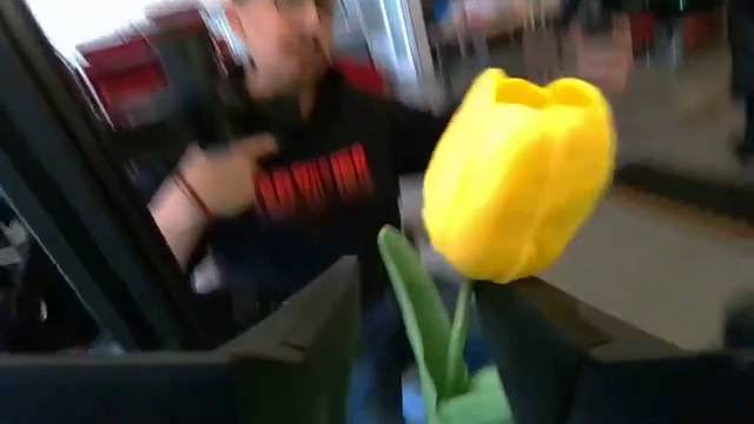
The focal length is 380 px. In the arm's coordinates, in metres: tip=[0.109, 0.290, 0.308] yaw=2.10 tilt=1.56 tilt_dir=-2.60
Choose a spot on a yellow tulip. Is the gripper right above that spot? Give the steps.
Yellow tulip: at (517, 177)
Spot straight below the gripper: (424, 318)
Offset right in the picture ≈ 0.025 m
Offset up in the picture ≈ -0.026 m (as if seen from straight overhead; perspective puts the point's pixel above the landing spot)
Picture right, in the arm's axes = (cos(yaw), sin(yaw)) = (cos(2.10), sin(2.10)) = (-0.505, 0.863)
Picture up, in the arm's axes = (-sin(yaw), cos(yaw)) = (-0.863, -0.505)
Move = offset right * picture right + offset up * picture up = 0.025 * (-0.505, 0.863) + (-0.026) * (-0.863, -0.505) = (0.010, 0.035) m
New position = tip + move = (0.109, 0.290) + (0.010, 0.035) = (0.119, 0.325) m
Distance to move = sqrt(0.010^2 + 0.035^2) = 0.036 m
Lined up (within 0.02 m)? 0.036 >= 0.02, so no
